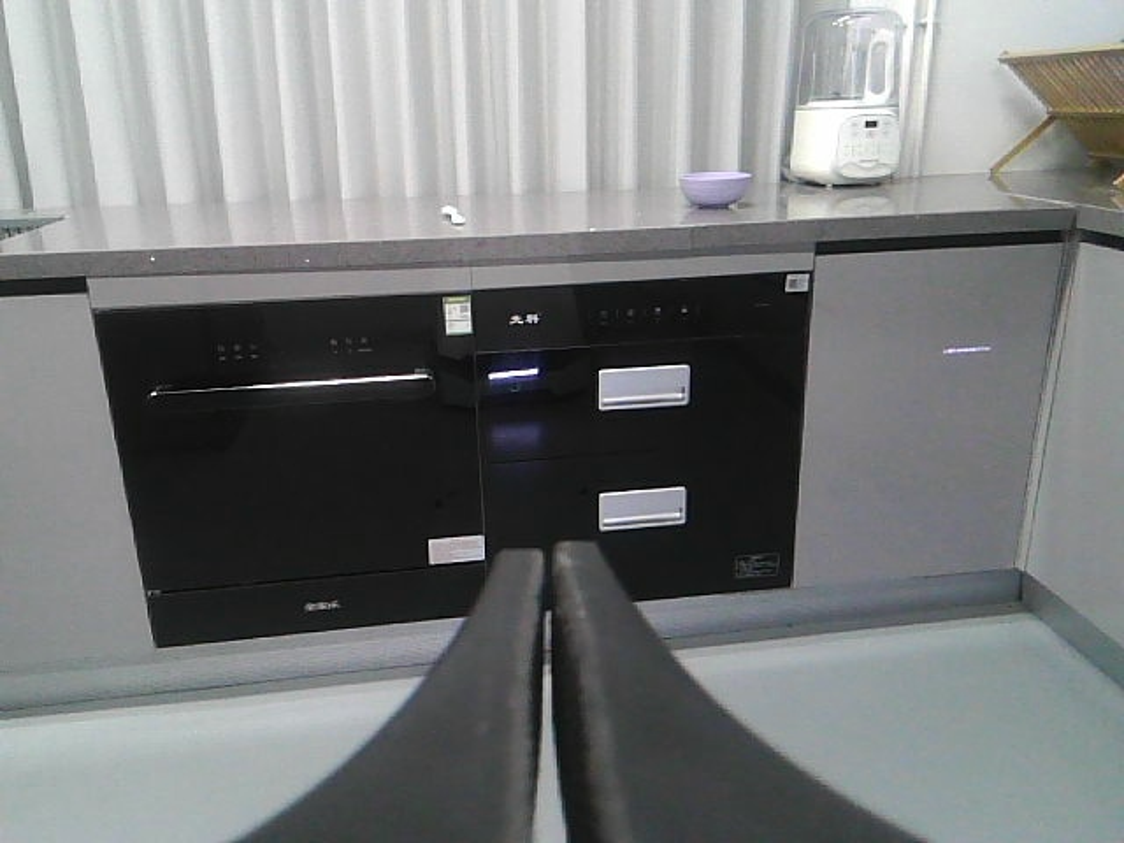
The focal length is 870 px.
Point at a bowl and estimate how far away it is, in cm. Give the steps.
Pixel: (708, 188)
Endpoints: (682, 189), (745, 189)
Apparent span = 745 - 682 = 63 px
Actual span ≈ 11.2 cm
Depth = focal length × actual span / apparent span = 870 × 11.2 / 63 = 154.7 cm
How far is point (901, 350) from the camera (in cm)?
154.9
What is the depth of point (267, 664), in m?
1.595
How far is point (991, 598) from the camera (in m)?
1.770
